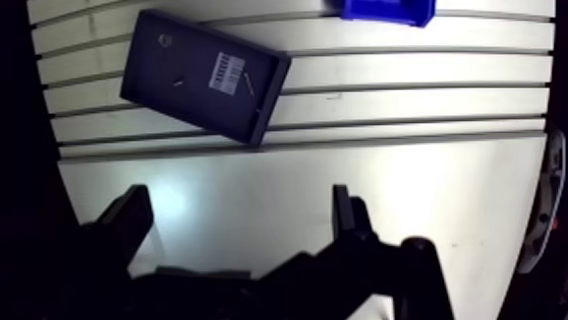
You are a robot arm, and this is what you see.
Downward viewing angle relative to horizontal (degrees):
67
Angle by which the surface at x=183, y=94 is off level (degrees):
2
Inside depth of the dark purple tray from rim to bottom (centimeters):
2.4
